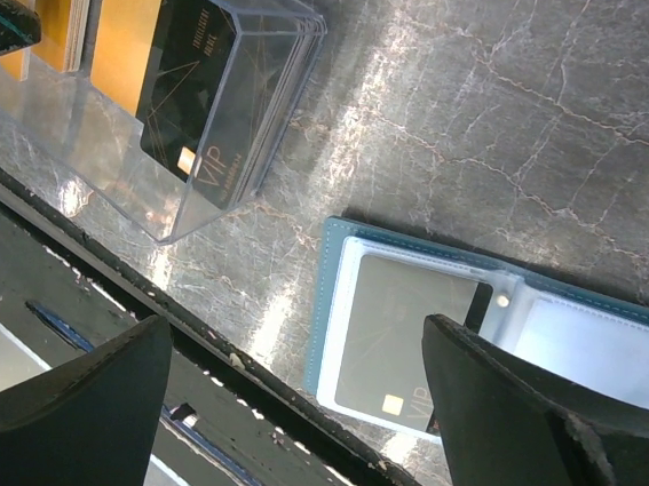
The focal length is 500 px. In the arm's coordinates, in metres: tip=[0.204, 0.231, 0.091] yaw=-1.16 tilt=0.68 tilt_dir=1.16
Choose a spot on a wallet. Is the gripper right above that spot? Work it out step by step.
Wallet: at (644, 357)
Going straight down, the gripper lands at: (378, 251)
Offset right in the image ≈ 0.099 m
Offset up in the image ≈ -0.023 m
Image right, in the arm's axes = (cos(yaw), sin(yaw)) = (cos(-1.16), sin(-1.16)) = (0.399, -0.917)
Image up, in the arm's axes = (-sin(yaw), cos(yaw)) = (0.917, 0.399)
Move = offset right × image right + offset up × image up = 0.099 × (0.399, -0.917) + (-0.023) × (0.917, 0.399) = (0.018, -0.100) m
New position = tip + move = (0.204, 0.231) + (0.018, -0.100) = (0.222, 0.131) m
Distance to move = √(0.018² + (-0.100)²) = 0.102 m
Lined up (within 0.02 m)? 0.102 ≥ 0.02, so no
